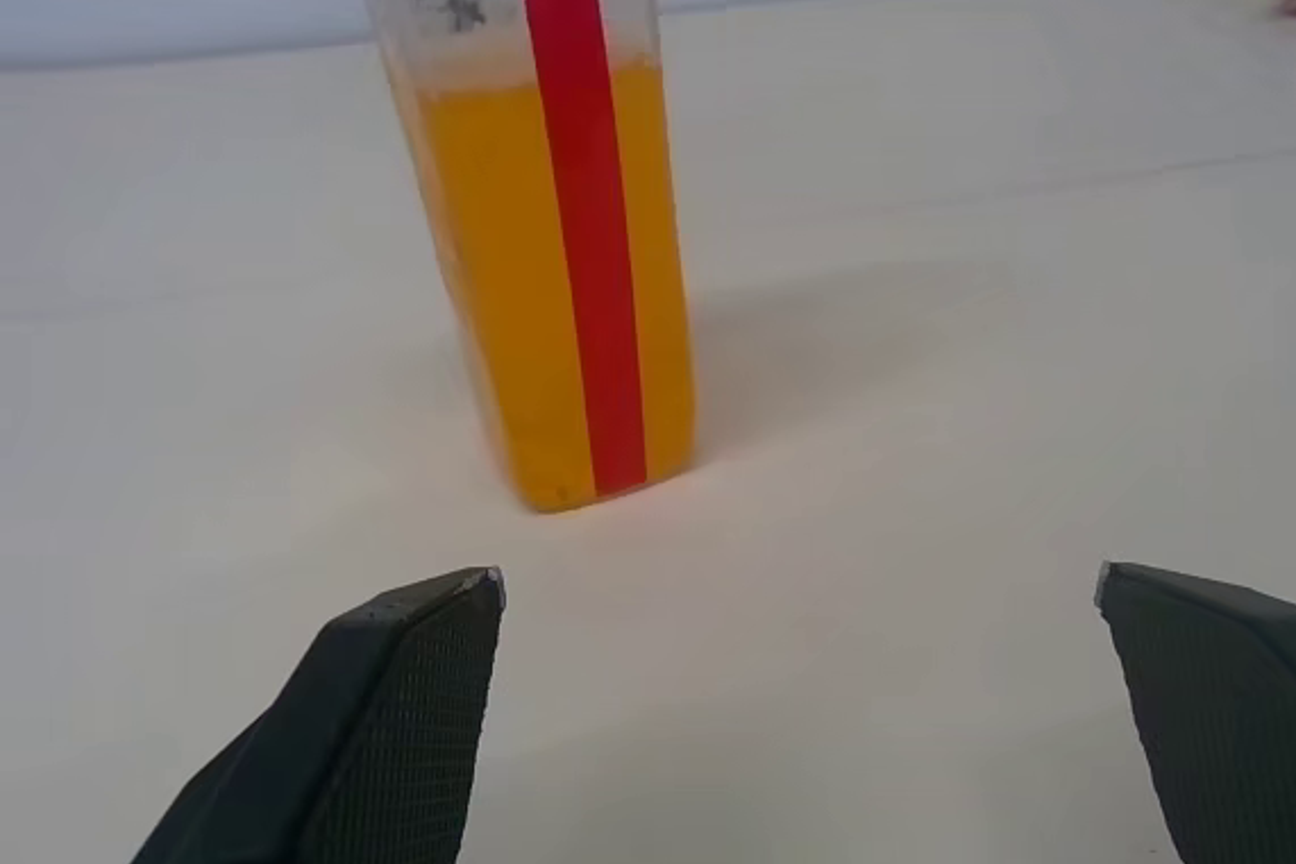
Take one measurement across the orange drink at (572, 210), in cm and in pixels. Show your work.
Physical size ~ 4.5 cm
Endpoints: (437, 248), (671, 183)
Size in the image = sqrt((671 - 437)**2 + (248 - 183)**2) = 243 px
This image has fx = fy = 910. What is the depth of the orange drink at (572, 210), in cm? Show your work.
Depth = focal length * physical size / size in the image = 910 * 4.5 / 243 = 16.9 cm
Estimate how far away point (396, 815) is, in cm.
7.0
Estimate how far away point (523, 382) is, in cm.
18.1
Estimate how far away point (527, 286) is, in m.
0.170
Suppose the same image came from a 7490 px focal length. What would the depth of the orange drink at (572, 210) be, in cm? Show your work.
Depth = focal length * physical size / size in the image = 7490 * 4.5 / 243 = 138.7 cm
